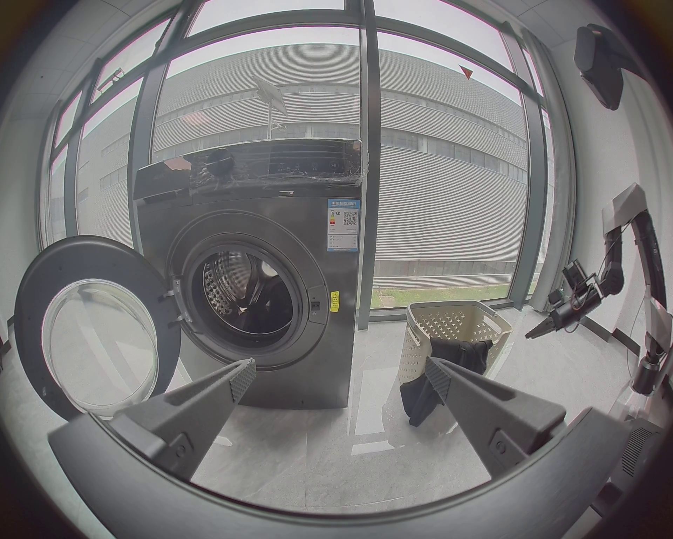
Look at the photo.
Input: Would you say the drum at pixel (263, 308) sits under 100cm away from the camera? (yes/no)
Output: yes
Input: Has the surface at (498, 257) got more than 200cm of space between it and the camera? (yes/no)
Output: no
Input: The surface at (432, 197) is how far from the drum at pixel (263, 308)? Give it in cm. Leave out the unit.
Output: 106
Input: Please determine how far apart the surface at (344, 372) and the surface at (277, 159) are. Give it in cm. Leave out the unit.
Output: 58
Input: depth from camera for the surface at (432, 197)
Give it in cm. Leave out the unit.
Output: 97
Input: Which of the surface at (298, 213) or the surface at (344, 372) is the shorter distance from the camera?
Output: surface at (298, 213)
